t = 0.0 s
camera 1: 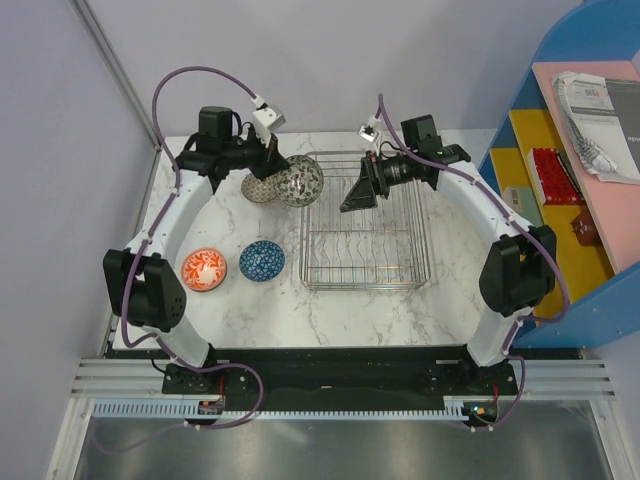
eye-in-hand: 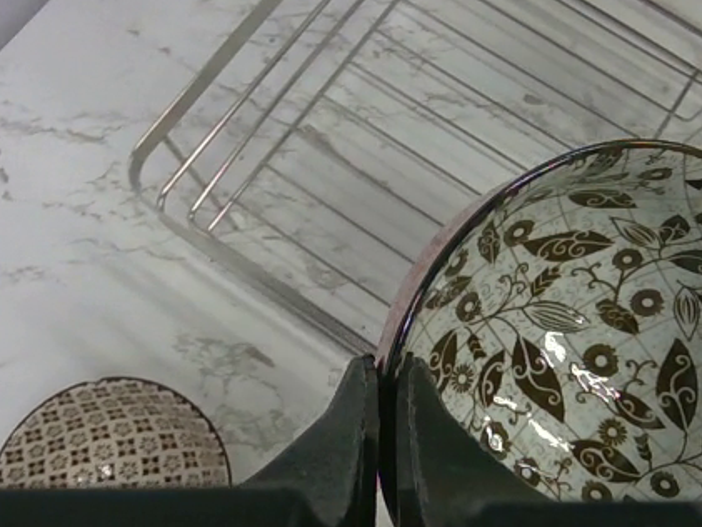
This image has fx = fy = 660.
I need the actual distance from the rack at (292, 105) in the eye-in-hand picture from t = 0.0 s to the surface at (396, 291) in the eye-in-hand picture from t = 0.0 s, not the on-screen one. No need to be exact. 6 in
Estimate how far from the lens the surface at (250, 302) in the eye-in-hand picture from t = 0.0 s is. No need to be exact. 16 in
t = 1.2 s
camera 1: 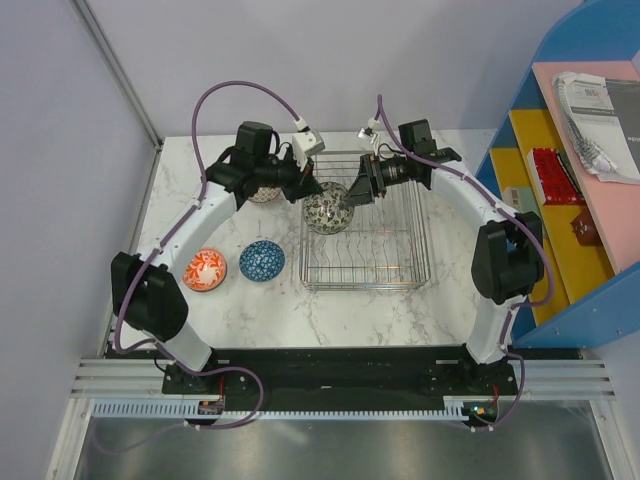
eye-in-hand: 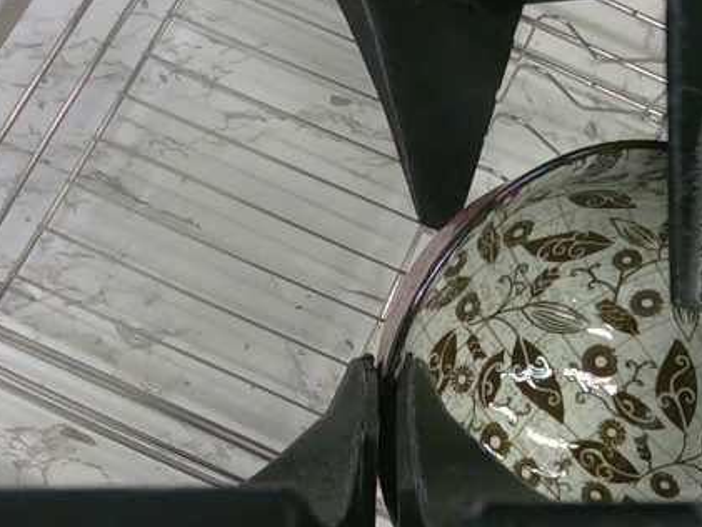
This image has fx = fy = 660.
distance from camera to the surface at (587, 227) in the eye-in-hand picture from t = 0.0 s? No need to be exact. 7 in
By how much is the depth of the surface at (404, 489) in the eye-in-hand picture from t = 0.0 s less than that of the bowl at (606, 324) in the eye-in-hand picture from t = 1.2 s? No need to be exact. 4 in
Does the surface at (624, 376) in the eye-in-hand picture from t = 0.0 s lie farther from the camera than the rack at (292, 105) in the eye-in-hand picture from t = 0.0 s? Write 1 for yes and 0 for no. 0
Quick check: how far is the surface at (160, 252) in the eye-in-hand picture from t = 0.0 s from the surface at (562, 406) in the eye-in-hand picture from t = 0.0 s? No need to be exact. 12 in
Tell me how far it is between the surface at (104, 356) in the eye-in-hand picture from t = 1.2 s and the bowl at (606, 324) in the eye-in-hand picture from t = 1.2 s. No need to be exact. 11 in
